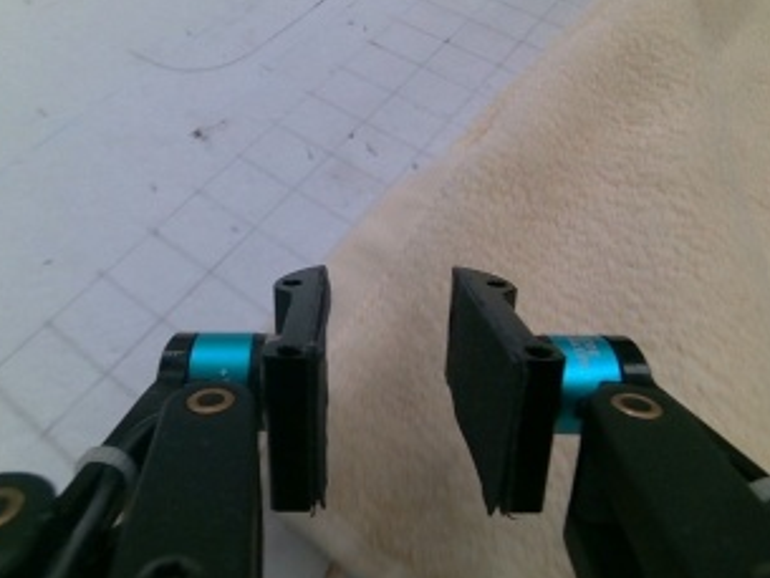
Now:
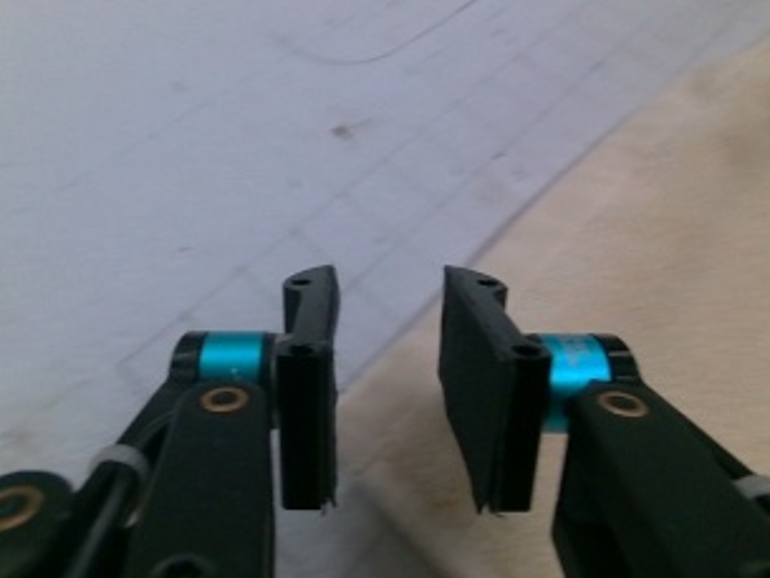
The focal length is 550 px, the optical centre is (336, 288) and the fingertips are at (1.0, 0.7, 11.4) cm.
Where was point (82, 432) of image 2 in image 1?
out of view
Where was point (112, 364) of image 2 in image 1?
out of view
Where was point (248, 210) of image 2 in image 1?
[108, 218]
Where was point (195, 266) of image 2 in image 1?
[58, 276]
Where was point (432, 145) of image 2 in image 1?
[286, 135]
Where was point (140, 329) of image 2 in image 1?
[5, 341]
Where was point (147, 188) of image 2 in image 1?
[11, 209]
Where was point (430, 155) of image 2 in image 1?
[284, 144]
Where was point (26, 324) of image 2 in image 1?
out of view
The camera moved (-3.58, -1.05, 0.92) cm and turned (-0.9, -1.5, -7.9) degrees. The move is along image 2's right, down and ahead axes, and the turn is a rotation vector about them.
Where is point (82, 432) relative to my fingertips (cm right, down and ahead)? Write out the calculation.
In image 1: out of view, so can't triangulate
Depth ≈ 12.5 cm
Right of the camera = (x − centre x) × depth / focal length = (82 − 336) × 12.5 / 550 = -5.8 cm
Down from the camera = (y − centre y) × depth / focal length = (432 − 288) × 12.5 / 550 = 3.3 cm
From the fingertips = (right, down, depth) − fingertips = (-5.8, 3.3, 12.5) − (1.0, 0.7, 11.4) = (-6.8, 2.6, 1.1) cm
Between the fingers? no
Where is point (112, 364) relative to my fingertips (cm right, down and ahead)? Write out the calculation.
In image 1: out of view, so can't triangulate
Depth ≈ 13.3 cm
Right of the camera = (x − centre x) × depth / focal length = (112 − 336) × 13.3 / 550 = -5.4 cm
Down from the camera = (y − centre y) × depth / focal length = (364 − 288) × 13.3 / 550 = 1.8 cm
From the fingertips = (right, down, depth) − fingertips = (-5.4, 1.8, 13.3) − (1.0, 0.7, 11.4) = (-6.4, 1.1, 1.9) cm
Between the fingers? no
